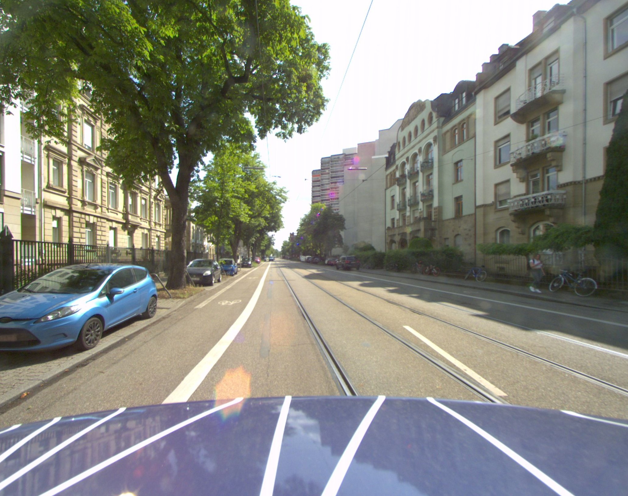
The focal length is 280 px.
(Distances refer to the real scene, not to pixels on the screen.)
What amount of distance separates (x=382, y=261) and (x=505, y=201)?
13.0m

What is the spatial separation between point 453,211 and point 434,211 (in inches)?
106

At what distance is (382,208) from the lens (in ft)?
170

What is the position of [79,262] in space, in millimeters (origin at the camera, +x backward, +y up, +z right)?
(-10805, -627, -9981)

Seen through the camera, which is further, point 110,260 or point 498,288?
point 498,288

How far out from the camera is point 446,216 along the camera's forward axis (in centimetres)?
3038

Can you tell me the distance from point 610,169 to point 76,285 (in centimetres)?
1782

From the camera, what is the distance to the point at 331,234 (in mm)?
57818

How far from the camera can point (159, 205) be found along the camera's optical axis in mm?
32531

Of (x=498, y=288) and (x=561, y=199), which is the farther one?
(x=561, y=199)

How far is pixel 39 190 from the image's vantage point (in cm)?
1527

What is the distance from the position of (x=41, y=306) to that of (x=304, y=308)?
20.7 ft

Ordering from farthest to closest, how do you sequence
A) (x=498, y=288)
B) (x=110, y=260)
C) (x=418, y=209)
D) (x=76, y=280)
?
(x=418, y=209) → (x=498, y=288) → (x=110, y=260) → (x=76, y=280)

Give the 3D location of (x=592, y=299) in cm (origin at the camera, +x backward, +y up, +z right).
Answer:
(-1121, -193, 1020)

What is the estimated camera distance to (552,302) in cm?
1074

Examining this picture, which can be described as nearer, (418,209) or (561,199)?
(561,199)

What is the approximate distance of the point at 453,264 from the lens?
82.4ft

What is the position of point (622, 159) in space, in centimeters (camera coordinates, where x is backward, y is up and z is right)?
(-1113, 314, 1094)

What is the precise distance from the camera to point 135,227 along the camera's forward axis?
26413 millimetres

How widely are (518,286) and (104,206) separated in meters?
28.4

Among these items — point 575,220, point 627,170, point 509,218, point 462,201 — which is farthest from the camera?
point 462,201

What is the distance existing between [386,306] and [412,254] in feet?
54.5

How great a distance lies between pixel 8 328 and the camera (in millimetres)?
3671
